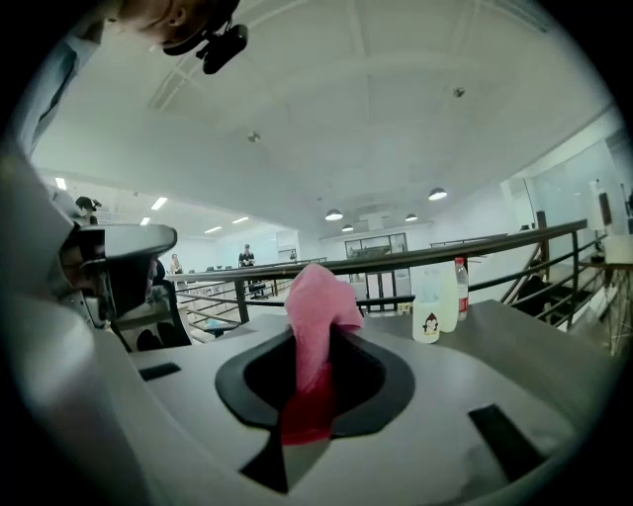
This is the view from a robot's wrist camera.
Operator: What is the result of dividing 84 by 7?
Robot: The result of dividing 84 by 7 is 12.
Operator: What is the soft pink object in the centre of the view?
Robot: It is a piece of pink cloth.
Operator: What depth would a depth sensor at the camera report for pixel (x=247, y=189)? [cm] Roughly is fine. Spell it out.
Robot: two hundred ninety-seven centimetres
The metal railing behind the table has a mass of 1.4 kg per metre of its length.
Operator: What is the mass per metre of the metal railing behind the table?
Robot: The metal railing has a mass of 1.4 kg per metre.
Operator: From the camera, how far is the white bottle seen at (x=428, y=315)? [cm] Roughly is fine. Spell it out.
Robot: thirty-five centimetres
Operator: What's the range from the camera to pixel (x=267, y=258)? [cm] Roughly is fine. Spell it out.
Robot: six hundred four centimetres
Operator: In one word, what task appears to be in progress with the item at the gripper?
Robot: Folding
Operator: Am I right that pixel (x=193, y=183) is closer to the camera than pixel (x=417, y=316), or not? Write 1 for yes and 0 for no.
Robot: 0
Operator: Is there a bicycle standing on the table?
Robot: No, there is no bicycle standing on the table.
